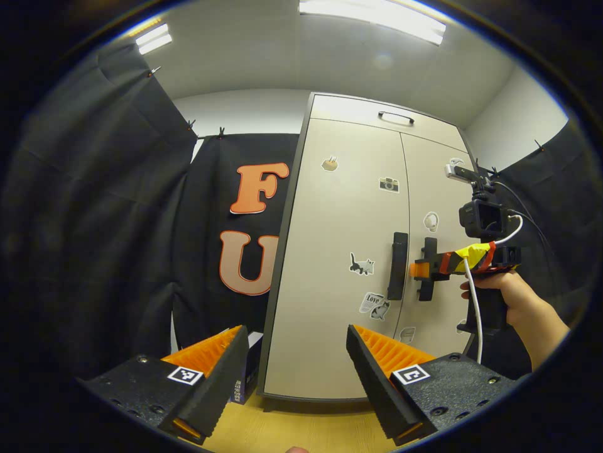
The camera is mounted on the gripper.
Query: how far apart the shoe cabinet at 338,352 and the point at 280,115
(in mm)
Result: 1962
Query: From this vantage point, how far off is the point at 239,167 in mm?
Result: 1043
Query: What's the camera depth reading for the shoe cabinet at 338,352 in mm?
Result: 338
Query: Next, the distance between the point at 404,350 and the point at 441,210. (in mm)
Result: 451
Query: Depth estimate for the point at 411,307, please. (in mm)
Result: 354
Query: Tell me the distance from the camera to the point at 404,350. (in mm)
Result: 84
